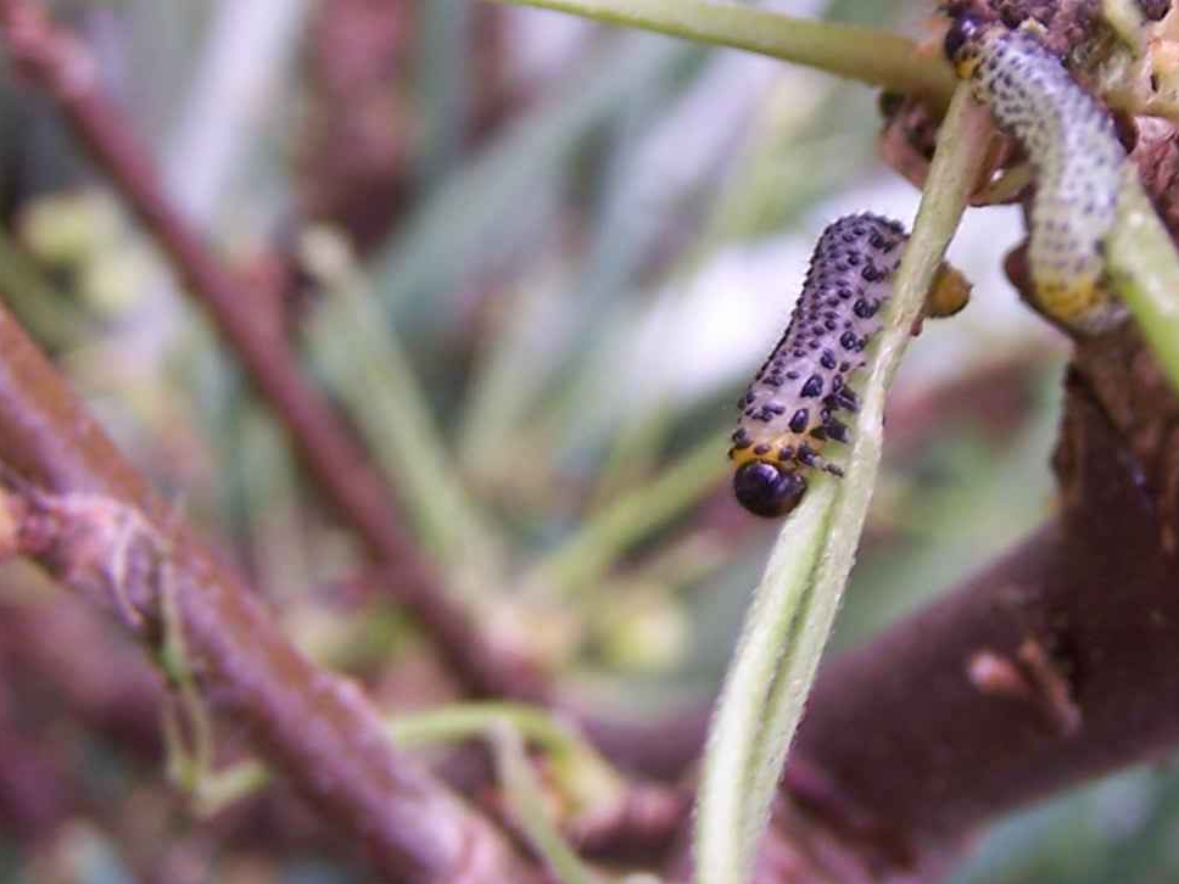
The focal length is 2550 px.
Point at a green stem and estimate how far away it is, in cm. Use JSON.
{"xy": [806, 599], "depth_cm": 10.6}
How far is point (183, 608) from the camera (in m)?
0.138
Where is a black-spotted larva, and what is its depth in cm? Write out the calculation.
Location: (1054, 167)
Endpoints: (1006, 29), (1107, 330)
Size in pixels = √((1107 − 1006)² + (330 − 29)²) = 317 px
Physical size ≈ 1.3 cm
Distance = focal length × physical size / size in pixels = 2550 × 1.3 / 317 = 10.5 cm
